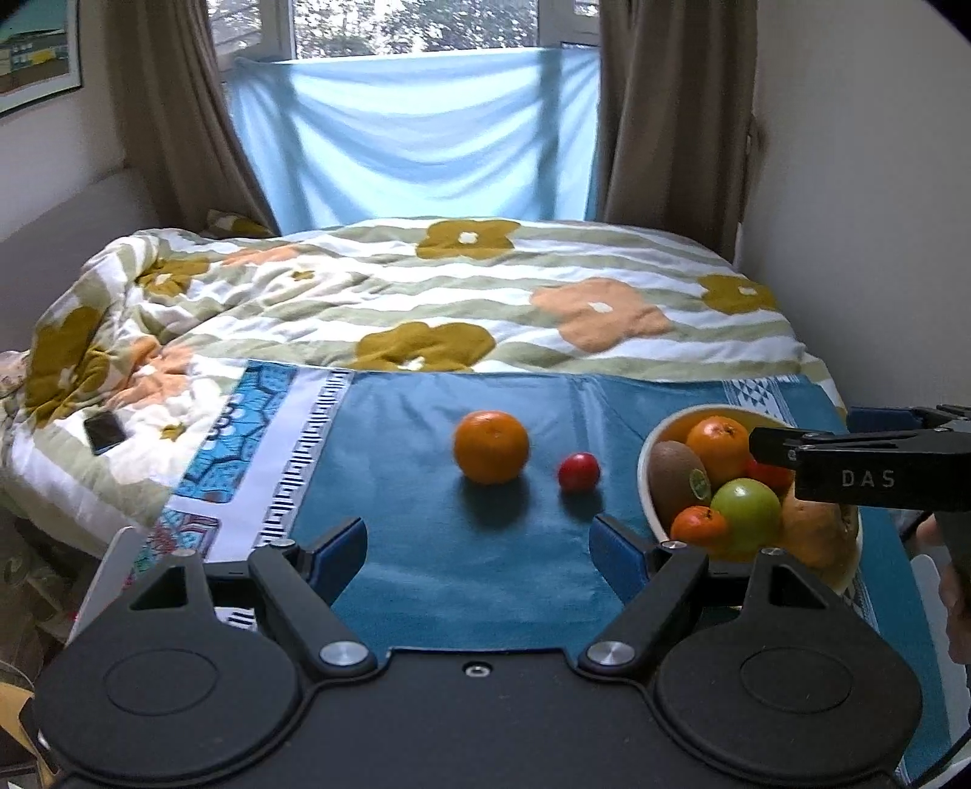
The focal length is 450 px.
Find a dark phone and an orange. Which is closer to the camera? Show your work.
Dark phone: at (102, 428), depth ≈ 66.4 cm
Orange: at (490, 448), depth ≈ 32.4 cm
Depths: 32.4 < 66.4
Answer: orange
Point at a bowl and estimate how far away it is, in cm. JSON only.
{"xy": [675, 428], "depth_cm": 34.5}
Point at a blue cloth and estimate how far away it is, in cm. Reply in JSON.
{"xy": [466, 565], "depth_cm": 29.6}
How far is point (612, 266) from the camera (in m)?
1.036
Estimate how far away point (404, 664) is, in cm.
6.1
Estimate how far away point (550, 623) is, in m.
0.263
